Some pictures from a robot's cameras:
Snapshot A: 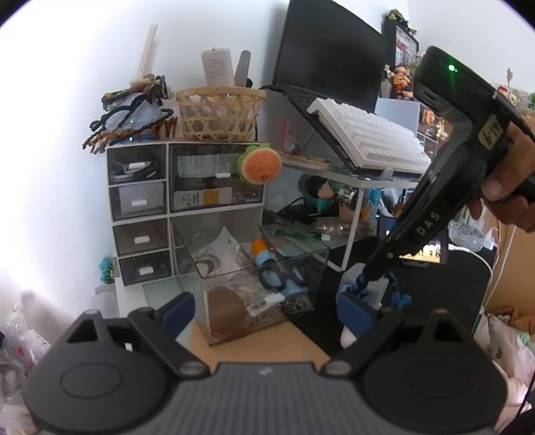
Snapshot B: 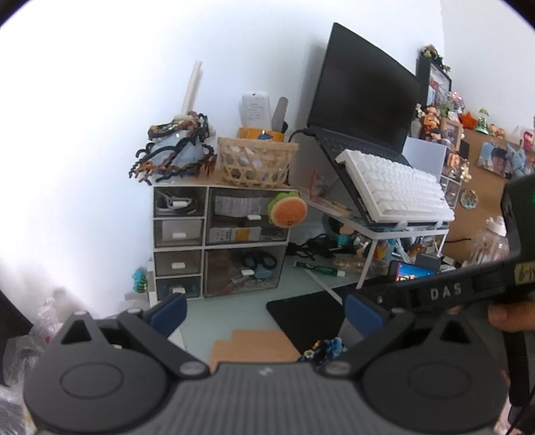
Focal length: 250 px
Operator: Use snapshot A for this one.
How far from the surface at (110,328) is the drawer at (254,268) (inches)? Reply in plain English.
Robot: Measured in 3D, the distance from the drawer at (254,268) to the surface at (110,328) is 5.8 inches.
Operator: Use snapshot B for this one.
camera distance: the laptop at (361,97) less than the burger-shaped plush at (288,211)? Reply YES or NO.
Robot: NO
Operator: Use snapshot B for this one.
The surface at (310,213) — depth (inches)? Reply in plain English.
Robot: From where the picture was taken, the surface at (310,213) is about 24.9 inches away.
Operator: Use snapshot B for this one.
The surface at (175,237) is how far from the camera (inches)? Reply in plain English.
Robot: The depth of the surface at (175,237) is 13.1 inches.
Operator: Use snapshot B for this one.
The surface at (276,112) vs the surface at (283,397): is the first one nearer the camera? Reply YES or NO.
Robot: NO
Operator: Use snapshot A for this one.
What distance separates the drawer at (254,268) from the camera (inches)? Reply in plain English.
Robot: The camera sees the drawer at (254,268) at a depth of 8.5 inches.
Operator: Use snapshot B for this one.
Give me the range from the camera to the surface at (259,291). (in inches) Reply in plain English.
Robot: The surface at (259,291) is at a depth of 17.4 inches.
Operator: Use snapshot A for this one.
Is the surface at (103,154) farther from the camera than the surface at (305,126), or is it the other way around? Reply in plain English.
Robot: Seen from the camera, of the surface at (103,154) and the surface at (305,126) the further one is the surface at (305,126).
